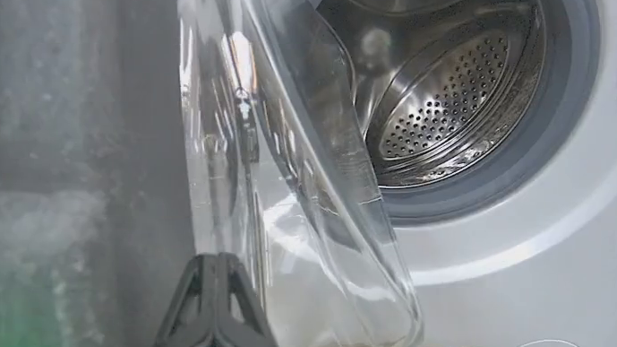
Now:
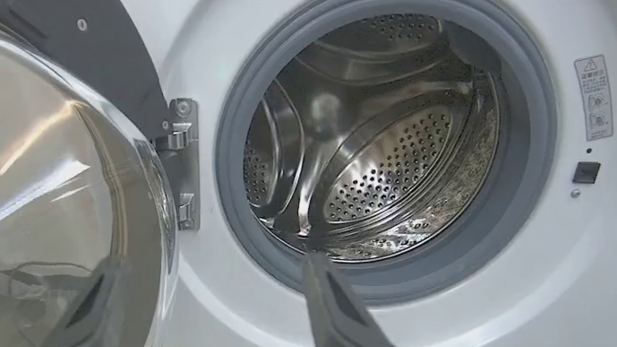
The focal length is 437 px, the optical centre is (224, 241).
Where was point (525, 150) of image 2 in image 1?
[567, 57]
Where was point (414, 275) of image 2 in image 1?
[461, 192]
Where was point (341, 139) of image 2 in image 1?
[393, 73]
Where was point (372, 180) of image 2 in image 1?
[428, 113]
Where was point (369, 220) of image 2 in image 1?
[427, 153]
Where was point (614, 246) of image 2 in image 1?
out of view
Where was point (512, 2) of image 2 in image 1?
out of view
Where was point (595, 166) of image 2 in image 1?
out of view
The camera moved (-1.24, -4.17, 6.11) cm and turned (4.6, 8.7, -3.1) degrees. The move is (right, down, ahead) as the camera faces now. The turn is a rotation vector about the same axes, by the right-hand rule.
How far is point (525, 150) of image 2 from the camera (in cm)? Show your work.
In image 1: (567, 57)
Lens distortion: too large to triangulate
Depth by eye ≈ 42.9 cm
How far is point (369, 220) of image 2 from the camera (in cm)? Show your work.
In image 1: (427, 153)
Lens distortion: small
With the camera's turn undone = (427, 153) rotated by (-4.6, -8.7, 3.1) degrees = (352, 201)
Shift in y = 201 - 220 = -19 px
Pixels from centre = 201 - 241 = -40 px
Depth = (focal length × move down - pixels from centre × move ahead) / shift = (437 × (-4.17) - (-40) × 6.11) / (-19) = (-1822.29 - (-244.4)) / (-19) = -1577.89 / (-19) = 83.0 cm
